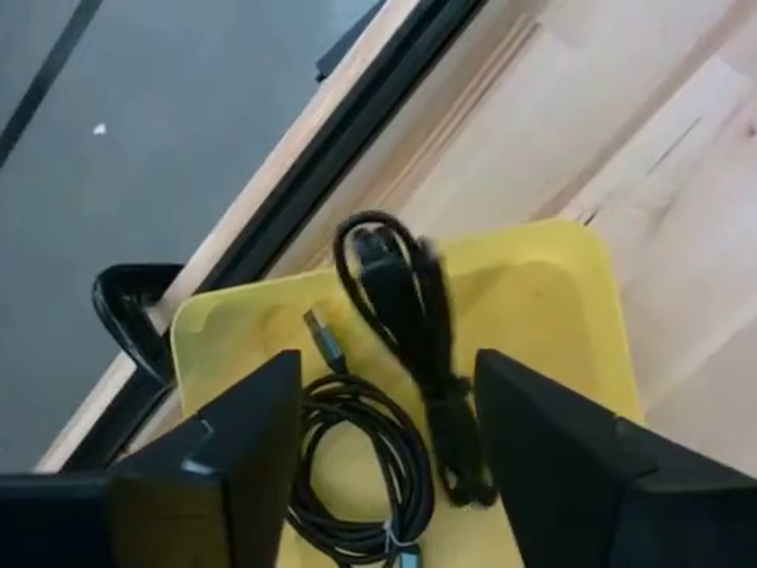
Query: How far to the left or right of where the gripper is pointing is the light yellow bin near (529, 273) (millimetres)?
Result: 74mm right
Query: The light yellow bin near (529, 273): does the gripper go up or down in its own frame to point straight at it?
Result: down
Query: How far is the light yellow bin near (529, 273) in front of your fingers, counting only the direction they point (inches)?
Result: 5in
